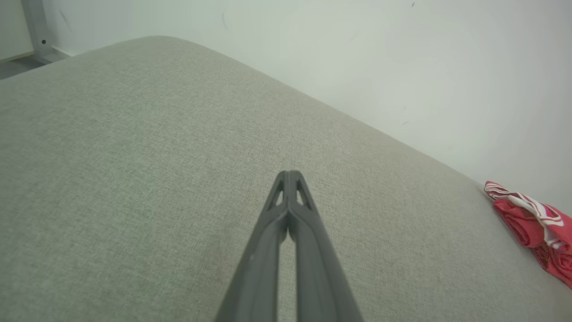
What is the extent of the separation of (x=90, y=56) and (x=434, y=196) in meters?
0.527

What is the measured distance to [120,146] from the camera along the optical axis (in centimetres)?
18.7

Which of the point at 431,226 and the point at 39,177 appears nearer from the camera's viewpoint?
the point at 39,177

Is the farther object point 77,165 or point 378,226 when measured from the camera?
point 378,226

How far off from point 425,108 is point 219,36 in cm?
60.5

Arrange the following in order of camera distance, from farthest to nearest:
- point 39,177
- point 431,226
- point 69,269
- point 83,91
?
point 431,226
point 83,91
point 39,177
point 69,269

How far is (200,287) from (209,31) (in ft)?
1.982

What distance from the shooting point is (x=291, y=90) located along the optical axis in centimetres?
41.3

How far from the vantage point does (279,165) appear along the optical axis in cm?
23.6

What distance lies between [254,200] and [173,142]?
0.097 metres

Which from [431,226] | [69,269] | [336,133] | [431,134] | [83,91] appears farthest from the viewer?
[431,134]

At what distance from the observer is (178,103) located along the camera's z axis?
250 mm

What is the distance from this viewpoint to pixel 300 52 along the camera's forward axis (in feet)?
1.854

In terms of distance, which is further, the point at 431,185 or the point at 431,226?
the point at 431,185

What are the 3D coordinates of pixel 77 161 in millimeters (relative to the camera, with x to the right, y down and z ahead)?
(-163, 5, 166)

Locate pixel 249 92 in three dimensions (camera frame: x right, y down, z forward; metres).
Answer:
(-0.052, -0.095, 0.329)

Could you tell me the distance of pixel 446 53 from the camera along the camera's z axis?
20.50 inches

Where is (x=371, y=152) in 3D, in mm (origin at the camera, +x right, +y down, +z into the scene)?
(137, -3, 339)

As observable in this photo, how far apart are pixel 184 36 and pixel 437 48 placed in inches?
25.62

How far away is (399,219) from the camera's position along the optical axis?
9.86 inches

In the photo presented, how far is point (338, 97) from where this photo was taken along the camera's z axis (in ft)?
2.044

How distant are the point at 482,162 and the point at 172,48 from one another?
0.921 metres

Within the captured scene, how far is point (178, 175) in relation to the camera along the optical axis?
0.188 metres
